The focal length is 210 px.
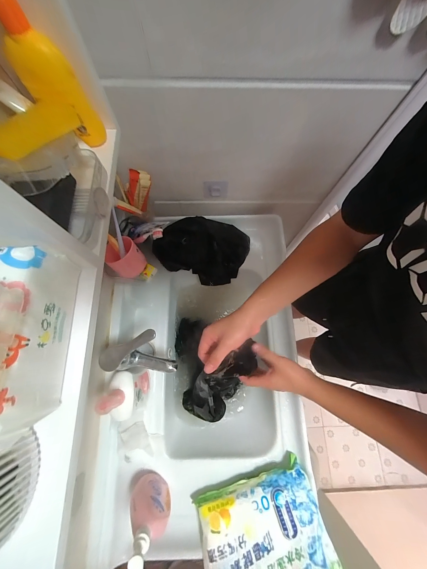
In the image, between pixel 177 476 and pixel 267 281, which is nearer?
pixel 267 281

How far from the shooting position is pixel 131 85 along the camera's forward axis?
1.120 feet

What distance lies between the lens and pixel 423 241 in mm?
255

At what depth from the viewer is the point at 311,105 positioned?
38.0cm

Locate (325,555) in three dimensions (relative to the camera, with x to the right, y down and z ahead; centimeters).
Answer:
(21.6, 52.5, 40.8)

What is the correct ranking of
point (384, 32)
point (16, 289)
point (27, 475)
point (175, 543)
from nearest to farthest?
point (16, 289) < point (27, 475) < point (384, 32) < point (175, 543)

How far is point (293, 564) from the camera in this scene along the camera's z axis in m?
0.406

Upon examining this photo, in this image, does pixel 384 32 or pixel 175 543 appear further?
pixel 175 543

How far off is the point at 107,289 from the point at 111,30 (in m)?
0.447

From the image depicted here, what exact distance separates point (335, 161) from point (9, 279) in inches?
24.66

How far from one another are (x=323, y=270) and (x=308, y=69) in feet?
1.053

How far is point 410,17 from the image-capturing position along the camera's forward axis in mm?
265

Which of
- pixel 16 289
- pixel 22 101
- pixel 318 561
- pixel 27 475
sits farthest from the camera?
pixel 318 561

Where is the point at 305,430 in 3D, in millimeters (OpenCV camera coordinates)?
(225, 360, 517)

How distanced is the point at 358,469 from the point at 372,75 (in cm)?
166.9

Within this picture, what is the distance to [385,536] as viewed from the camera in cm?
127.6

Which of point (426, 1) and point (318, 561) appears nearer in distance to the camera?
point (426, 1)

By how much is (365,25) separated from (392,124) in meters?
0.189

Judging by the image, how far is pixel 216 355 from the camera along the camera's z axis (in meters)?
0.366

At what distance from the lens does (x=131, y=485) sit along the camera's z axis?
1.556 feet

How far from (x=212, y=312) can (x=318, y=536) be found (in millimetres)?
533

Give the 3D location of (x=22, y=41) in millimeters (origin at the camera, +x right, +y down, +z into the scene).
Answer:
(-186, -236, 205)

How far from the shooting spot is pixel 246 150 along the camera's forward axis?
0.468 metres
